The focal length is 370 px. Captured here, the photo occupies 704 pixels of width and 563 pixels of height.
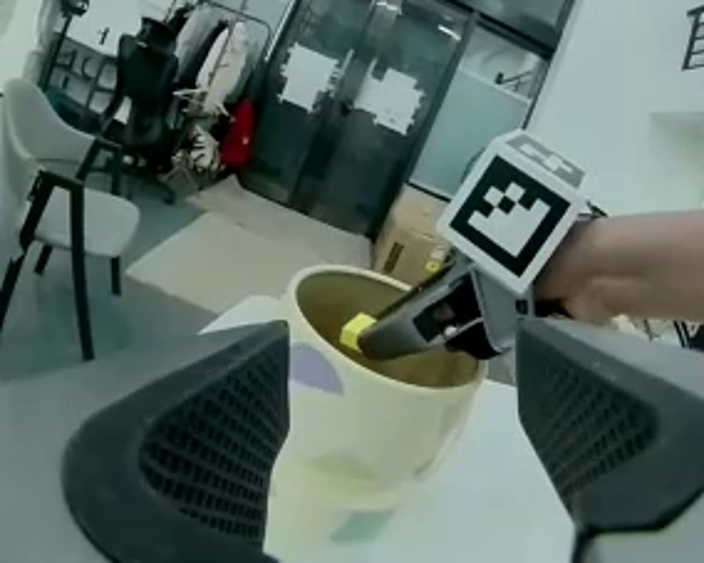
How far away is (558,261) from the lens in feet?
0.671

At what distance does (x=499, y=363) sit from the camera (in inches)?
95.97

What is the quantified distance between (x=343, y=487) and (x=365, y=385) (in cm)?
9.6

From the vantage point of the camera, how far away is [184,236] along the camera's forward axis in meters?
2.269

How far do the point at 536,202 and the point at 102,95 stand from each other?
12.706ft

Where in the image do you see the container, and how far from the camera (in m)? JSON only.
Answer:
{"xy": [370, 417], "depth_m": 0.254}

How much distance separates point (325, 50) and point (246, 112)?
0.961m

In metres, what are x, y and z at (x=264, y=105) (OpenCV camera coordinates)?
(-0.876, -1.595, 3.238)

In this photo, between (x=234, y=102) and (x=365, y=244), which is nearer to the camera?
(x=234, y=102)

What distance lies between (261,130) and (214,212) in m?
1.058

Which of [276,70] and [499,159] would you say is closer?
[499,159]

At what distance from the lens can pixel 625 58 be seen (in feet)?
8.401

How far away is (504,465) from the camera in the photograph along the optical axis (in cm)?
48.4

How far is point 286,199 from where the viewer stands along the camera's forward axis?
3.577 meters

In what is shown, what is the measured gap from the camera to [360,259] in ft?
10.425

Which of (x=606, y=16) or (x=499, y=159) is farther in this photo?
(x=606, y=16)

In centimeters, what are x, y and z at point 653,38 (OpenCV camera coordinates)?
(301.8, -220.0, 243.5)

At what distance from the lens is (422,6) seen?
276.2 cm
